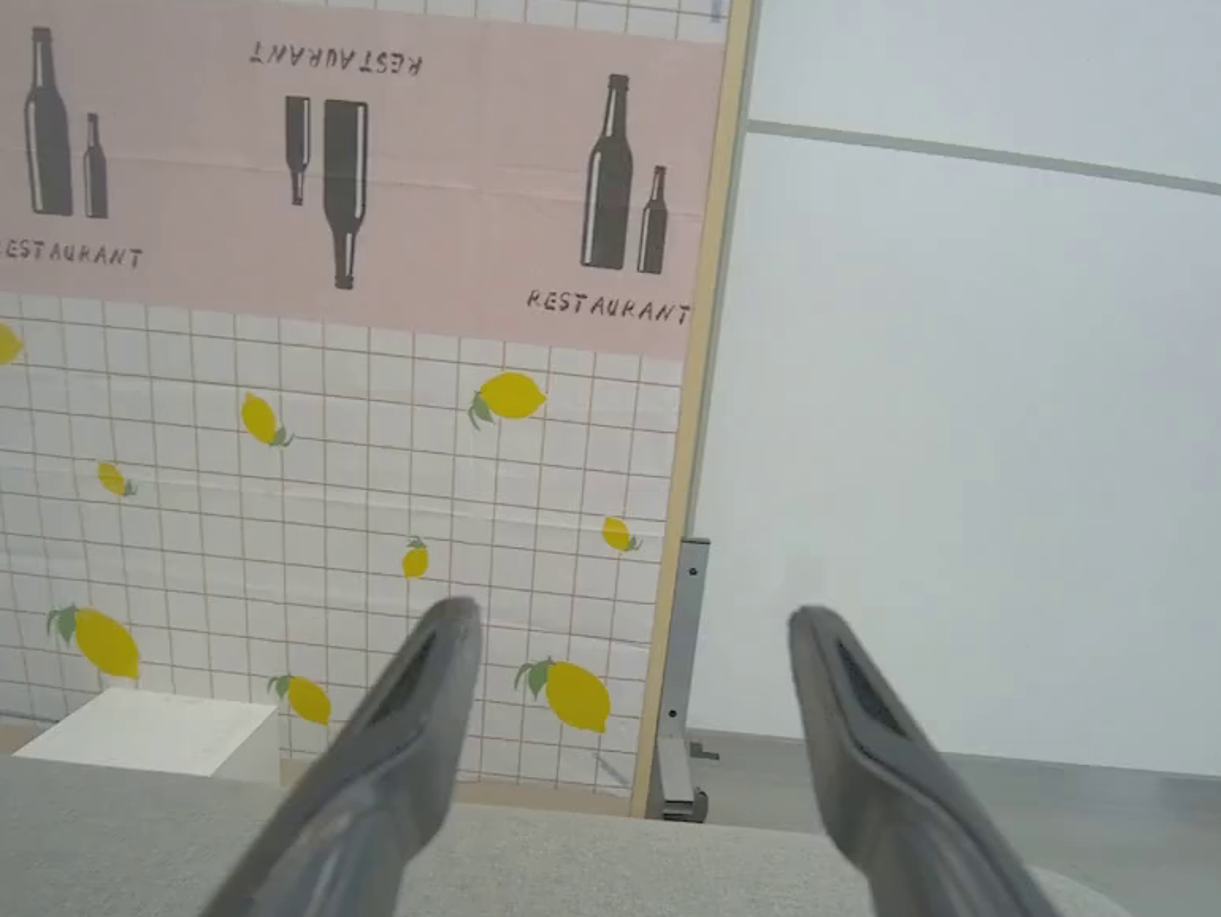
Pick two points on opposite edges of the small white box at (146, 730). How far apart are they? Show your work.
Actual size ≈ 24.5 cm
Endpoints: (62, 721), (280, 745)
Size in the image = √((280 - 62)² + (745 - 721)²) = 219 px
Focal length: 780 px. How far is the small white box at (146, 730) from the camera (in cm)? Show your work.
Depth = focal length × actual size / size in the image = 780 × 24.5 / 219 = 87.3 cm
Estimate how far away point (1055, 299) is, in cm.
99.1
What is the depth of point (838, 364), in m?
1.019
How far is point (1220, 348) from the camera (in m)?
1.002
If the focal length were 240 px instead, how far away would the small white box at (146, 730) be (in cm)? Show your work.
Depth = focal length × actual size / size in the image = 240 × 24.5 / 219 = 26.8 cm
